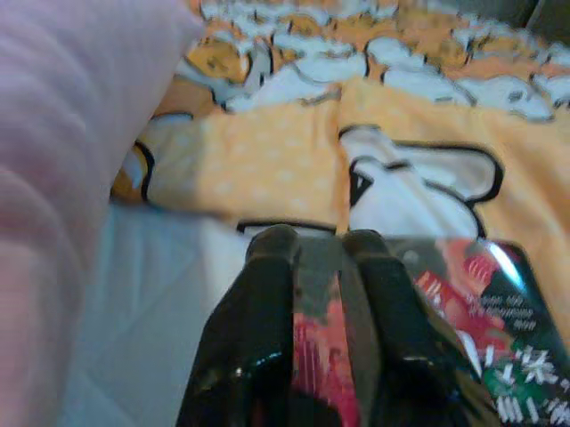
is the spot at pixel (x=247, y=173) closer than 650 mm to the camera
Yes.
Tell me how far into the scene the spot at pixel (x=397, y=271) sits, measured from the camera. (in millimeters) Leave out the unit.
72
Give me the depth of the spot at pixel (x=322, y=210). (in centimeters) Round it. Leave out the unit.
23
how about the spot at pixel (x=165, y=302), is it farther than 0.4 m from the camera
No.
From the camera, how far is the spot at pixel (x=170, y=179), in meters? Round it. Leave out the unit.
0.24
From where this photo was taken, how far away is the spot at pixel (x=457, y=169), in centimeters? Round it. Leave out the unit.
24
